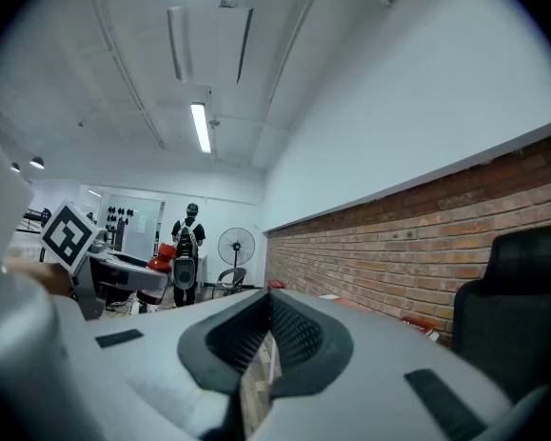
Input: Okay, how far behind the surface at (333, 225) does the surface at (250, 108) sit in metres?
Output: 0.72 m
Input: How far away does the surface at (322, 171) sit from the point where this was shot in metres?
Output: 1.18 m
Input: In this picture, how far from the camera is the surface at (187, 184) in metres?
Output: 3.07 m
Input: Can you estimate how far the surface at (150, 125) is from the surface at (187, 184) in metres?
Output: 1.60 m
